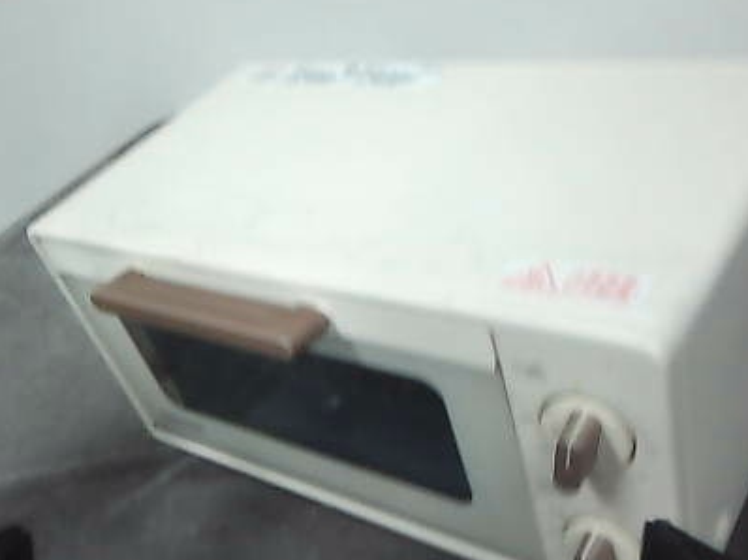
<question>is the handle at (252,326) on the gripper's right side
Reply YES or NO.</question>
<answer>NO.</answer>
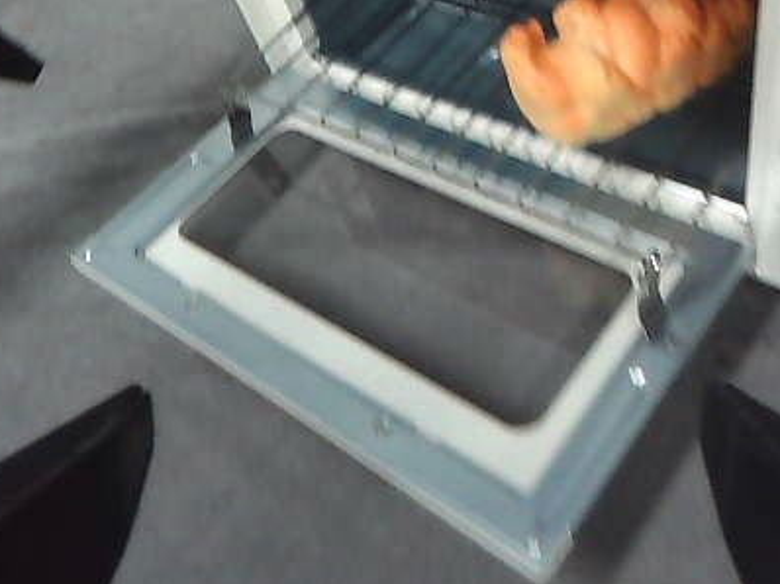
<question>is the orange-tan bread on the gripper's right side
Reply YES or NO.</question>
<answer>YES.</answer>
